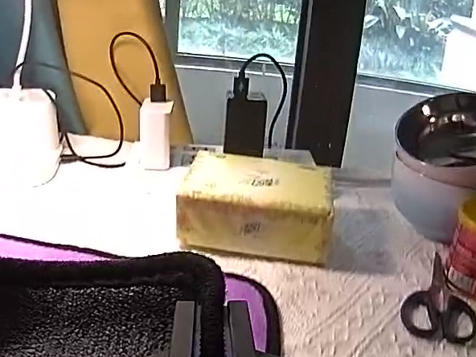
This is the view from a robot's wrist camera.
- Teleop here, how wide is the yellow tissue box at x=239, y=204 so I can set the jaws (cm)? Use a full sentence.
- The yellow tissue box at x=239, y=204 has a width of 11.7cm.
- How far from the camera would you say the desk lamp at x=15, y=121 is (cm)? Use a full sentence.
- Seen from the camera, the desk lamp at x=15, y=121 lies at a depth of 48.2cm.
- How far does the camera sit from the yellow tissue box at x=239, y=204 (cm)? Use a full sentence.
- From where the picture was taken, the yellow tissue box at x=239, y=204 is about 36.9cm away.
